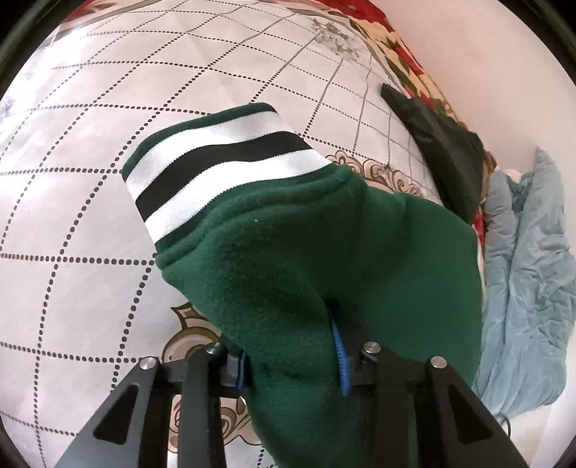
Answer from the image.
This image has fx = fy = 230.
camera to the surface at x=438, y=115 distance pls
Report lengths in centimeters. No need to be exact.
About 37cm.
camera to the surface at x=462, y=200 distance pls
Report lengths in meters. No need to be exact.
About 0.39m.
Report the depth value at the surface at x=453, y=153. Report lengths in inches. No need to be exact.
Around 14in.
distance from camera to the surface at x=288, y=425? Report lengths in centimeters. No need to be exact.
The surface at x=288, y=425 sits about 7cm away.
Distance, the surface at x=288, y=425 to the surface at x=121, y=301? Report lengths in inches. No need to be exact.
Approximately 5in.
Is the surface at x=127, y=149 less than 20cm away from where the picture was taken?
Yep.
